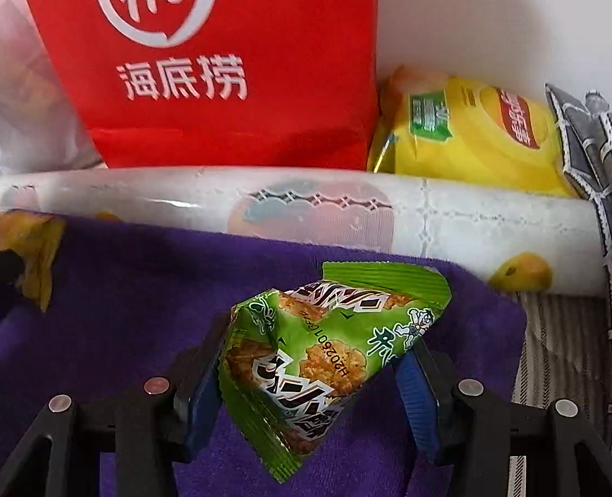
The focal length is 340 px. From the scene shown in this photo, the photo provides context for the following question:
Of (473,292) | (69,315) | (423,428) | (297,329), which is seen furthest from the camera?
(69,315)

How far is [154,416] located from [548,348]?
193mm

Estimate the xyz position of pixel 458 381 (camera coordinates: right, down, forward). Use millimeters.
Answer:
(39, 34, 77)

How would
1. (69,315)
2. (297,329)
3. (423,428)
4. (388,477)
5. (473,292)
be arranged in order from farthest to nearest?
(69,315)
(473,292)
(388,477)
(297,329)
(423,428)

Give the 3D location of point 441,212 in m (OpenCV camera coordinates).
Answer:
(0.066, -0.017, 0.158)

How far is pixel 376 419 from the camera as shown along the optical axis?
0.13 metres

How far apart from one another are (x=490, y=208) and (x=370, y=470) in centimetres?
13.9

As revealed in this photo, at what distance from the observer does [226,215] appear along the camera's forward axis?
17.0 cm

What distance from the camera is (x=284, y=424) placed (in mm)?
94

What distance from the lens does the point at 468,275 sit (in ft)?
0.48

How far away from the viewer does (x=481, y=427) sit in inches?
2.31

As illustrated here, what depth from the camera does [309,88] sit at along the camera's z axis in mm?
158

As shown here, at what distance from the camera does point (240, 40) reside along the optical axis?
14.1 centimetres

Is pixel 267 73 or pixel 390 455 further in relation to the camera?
pixel 267 73

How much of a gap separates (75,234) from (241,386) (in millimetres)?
170

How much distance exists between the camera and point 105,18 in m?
0.14

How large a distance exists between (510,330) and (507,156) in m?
0.11

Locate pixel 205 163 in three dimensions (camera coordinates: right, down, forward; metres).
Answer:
(-0.068, -0.057, 0.217)

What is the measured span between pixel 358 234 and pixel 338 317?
70mm

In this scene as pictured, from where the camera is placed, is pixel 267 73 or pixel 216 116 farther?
pixel 216 116

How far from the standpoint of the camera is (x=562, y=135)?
18.9 cm

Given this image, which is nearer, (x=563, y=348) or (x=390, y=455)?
(x=390, y=455)

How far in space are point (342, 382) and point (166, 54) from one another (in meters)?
0.18
